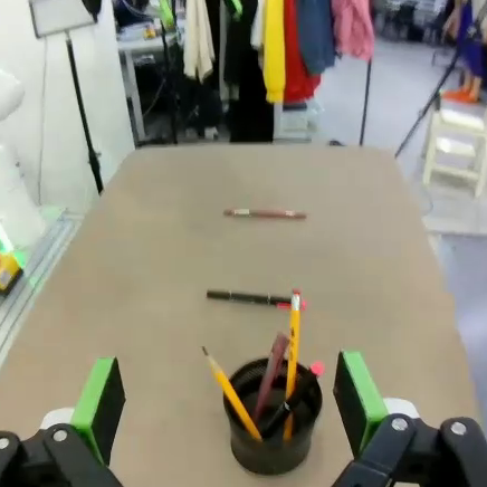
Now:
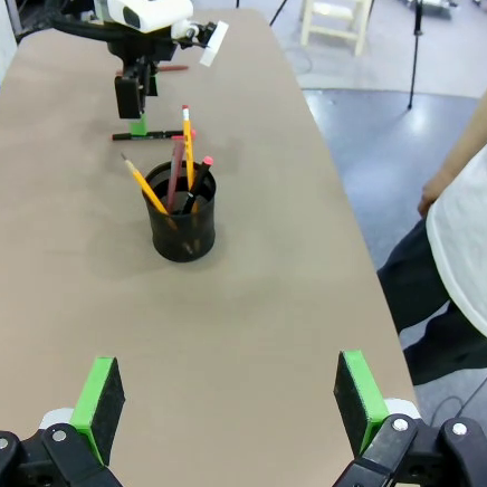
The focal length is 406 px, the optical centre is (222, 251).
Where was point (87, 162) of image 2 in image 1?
[172, 319]
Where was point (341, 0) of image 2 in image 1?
[463, 136]
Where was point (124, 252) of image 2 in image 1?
[193, 448]
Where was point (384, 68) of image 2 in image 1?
out of view
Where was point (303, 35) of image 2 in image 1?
[425, 173]
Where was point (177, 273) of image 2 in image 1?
out of view
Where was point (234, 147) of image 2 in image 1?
[350, 328]
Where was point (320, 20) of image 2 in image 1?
[442, 158]
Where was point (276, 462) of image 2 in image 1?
out of view
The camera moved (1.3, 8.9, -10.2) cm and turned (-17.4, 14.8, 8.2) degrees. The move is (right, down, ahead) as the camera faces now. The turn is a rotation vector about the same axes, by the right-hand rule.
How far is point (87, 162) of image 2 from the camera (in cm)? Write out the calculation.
Match in image 1: (172, 319)
Lens distortion: too large to triangulate
Estimated depth: about 59.9 cm
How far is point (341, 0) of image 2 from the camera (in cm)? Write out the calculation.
Match in image 1: (463, 136)
Lens distortion: too large to triangulate
Estimated depth: about 301.5 cm
